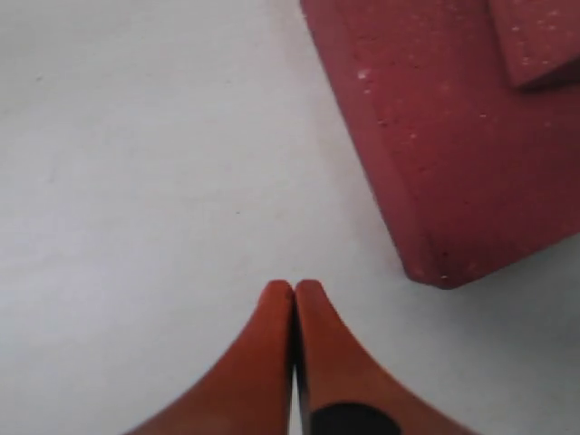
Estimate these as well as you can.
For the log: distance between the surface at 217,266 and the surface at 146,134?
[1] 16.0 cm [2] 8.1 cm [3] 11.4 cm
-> 2
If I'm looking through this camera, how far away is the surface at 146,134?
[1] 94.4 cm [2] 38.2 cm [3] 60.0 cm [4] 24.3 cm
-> 4
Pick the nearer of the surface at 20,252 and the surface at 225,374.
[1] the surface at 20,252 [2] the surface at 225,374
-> 2
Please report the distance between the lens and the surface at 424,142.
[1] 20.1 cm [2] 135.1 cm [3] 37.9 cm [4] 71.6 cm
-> 1
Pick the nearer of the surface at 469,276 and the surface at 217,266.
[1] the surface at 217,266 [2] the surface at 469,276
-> 2
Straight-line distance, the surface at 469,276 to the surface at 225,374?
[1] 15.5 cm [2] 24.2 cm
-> 1
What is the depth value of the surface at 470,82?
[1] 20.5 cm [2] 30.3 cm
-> 1
